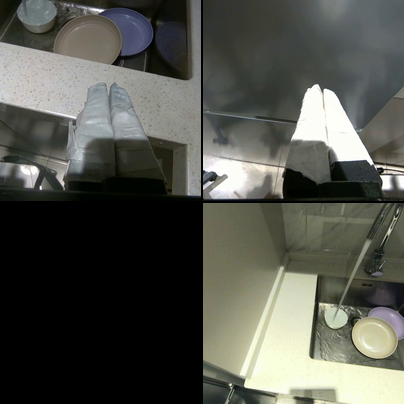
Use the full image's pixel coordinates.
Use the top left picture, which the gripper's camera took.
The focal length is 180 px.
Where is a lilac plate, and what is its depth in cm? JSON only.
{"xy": [136, 31], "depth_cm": 55.5}
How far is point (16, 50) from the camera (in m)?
0.274
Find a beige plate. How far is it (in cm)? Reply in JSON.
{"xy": [87, 38], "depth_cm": 51.7}
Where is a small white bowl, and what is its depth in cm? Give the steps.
Location: (37, 15)
Opposite edges: (17, 16), (55, 16)
Size in the image = 55 - 17 = 38 px
Actual size ≈ 11.1 cm
Distance from the camera = focal length × actual size / size in the image = 180 × 11.1 / 38 = 52.6 cm
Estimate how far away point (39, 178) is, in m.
0.709
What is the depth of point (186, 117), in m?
0.240
